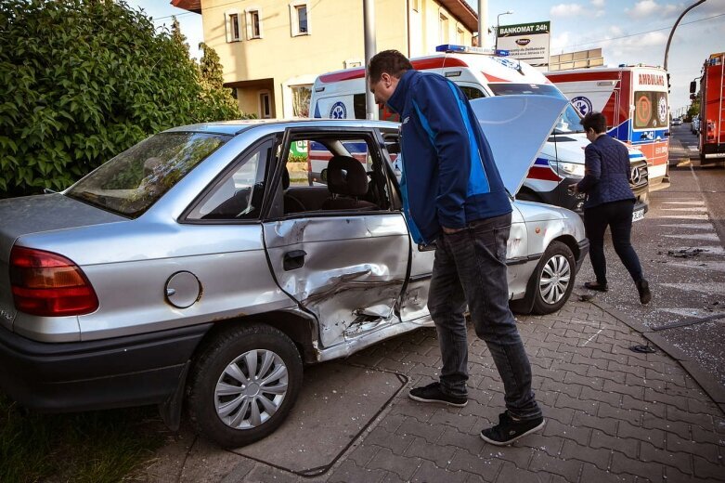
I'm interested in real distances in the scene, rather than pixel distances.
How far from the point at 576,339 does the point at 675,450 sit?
1554 millimetres

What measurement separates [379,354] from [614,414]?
1.61 metres

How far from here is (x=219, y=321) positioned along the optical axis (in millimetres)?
2797

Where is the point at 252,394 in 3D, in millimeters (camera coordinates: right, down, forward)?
(-576, 796, 2939)

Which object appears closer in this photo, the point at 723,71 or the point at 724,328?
the point at 724,328

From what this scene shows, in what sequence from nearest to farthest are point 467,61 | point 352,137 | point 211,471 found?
point 211,471, point 352,137, point 467,61

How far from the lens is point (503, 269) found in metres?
2.89

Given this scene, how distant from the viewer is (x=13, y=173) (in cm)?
436

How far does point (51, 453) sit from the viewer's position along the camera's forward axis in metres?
2.91

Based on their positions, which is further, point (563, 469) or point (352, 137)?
point (352, 137)

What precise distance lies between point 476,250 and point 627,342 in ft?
7.45

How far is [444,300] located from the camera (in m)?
3.24

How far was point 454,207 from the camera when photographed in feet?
8.88

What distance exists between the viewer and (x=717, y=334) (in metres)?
4.55

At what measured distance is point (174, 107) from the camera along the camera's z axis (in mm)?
5309

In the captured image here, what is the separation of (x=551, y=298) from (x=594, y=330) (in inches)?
17.4

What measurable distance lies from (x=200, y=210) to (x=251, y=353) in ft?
2.53

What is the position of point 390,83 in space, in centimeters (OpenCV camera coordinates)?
(15, -84, 298)

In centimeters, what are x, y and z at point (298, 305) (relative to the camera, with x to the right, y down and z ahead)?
(-35, 35, 309)

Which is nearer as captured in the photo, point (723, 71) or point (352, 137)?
point (352, 137)

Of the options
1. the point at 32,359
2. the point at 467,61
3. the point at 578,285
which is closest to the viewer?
the point at 32,359

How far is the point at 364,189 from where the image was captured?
382cm

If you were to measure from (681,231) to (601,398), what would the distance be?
6487 millimetres
